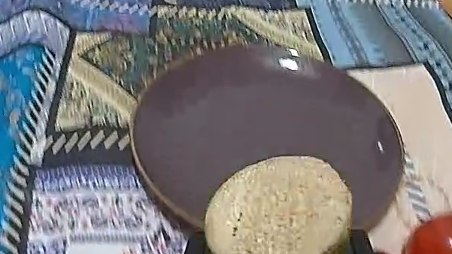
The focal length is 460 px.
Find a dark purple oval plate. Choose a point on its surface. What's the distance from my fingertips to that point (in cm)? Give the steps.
Where the fingertips would meet: pixel (280, 246), depth: about 13.1 cm
Dark purple oval plate: pixel (232, 108), depth: about 35.1 cm
Forward = object depth - fingertip depth = 35.1 - 13.1 = 22.0 cm
Right of the fingertips: about -3.7 cm
Down from the fingertips: about -4.8 cm
Total distance = sqrt(forward^2 + right^2 + down^2) = sqrt(22.0^2 + (-3.7)^2 + (-4.8)^2) = 22.8 cm
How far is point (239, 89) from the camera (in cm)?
36.4
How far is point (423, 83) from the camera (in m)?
0.41
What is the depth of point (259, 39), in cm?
44.7
